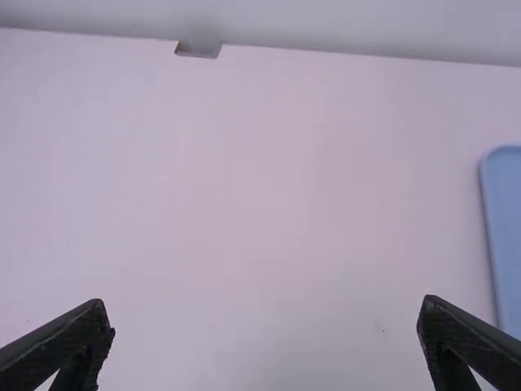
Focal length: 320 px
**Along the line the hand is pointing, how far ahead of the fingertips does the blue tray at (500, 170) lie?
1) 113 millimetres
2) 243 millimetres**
2) 243 millimetres

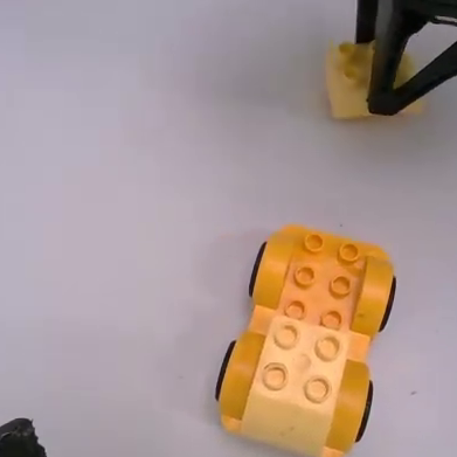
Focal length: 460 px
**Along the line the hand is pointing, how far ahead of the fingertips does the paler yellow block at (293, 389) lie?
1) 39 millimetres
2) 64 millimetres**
2) 64 millimetres

